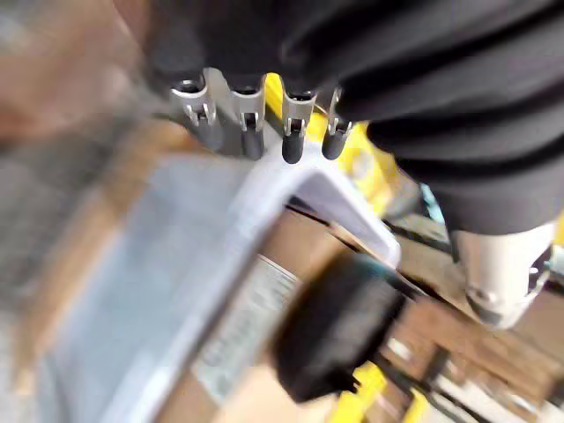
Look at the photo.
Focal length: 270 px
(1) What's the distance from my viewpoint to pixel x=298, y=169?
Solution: 10 inches
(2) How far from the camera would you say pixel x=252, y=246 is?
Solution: 10 inches
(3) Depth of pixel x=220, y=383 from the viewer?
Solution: 9 inches
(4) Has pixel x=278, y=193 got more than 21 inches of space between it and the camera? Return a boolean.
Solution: false
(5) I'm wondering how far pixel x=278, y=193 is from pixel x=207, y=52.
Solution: 7 inches
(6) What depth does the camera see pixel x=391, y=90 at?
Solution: 3 inches
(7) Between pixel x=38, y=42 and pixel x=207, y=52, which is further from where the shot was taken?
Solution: pixel x=38, y=42
